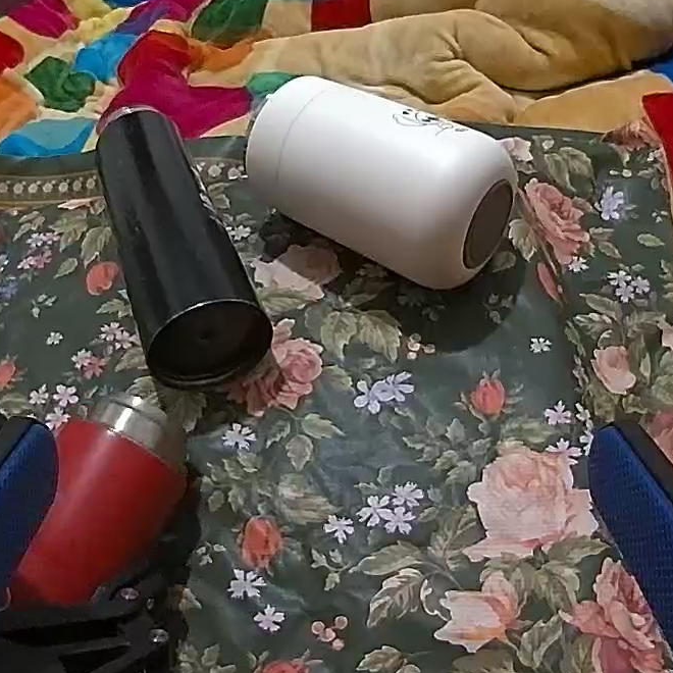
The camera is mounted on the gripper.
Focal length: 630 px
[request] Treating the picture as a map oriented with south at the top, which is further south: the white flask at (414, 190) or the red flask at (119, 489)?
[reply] The white flask
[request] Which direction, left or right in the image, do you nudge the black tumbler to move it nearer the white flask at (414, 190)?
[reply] Right
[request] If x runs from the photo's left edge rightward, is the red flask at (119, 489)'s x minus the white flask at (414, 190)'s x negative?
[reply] Yes
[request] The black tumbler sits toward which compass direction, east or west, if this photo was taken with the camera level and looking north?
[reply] West
